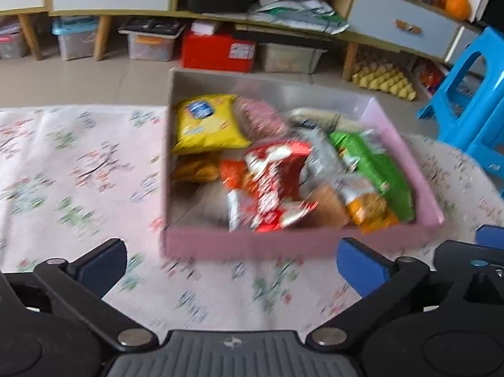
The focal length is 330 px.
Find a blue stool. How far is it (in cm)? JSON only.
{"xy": [478, 129], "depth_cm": 76.9}
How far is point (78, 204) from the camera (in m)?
0.256
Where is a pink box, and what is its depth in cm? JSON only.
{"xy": [203, 243], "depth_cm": 22.1}
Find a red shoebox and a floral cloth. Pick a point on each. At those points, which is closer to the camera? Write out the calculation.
Red shoebox: at (217, 51), depth ≈ 99.5 cm
Floral cloth: at (16, 187), depth ≈ 25.1 cm
Compare the depths: 25.1 < 99.5
Closer: floral cloth
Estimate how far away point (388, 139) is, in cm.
35.2
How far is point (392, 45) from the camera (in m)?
1.009
